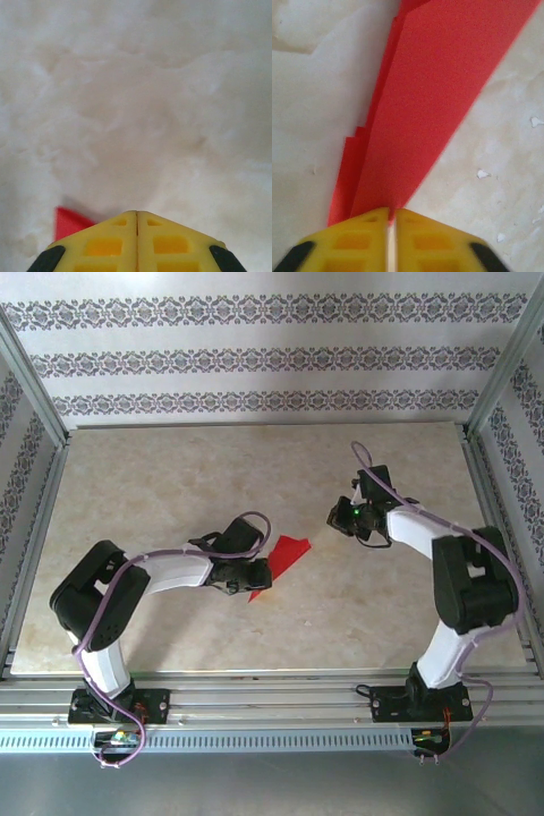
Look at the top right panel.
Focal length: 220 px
Viewed through the wrist-mounted camera, the red paper at pixel column 440, row 102 is displaced vertically from the gripper's boresight by 5 centimeters up.
Along the camera's viewing axis, the red paper at pixel column 440, row 102 is 9 centimeters out.
The left-right offset of the red paper at pixel column 440, row 102 with respect to the end effector is 2 centimeters right.
